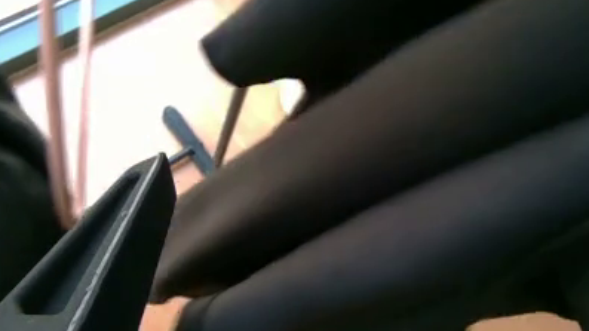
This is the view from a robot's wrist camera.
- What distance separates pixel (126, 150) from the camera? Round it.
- about 4 feet
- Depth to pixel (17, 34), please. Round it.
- about 4 feet
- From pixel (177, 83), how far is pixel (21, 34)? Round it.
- about 1 foot
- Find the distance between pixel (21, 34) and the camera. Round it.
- about 4 feet
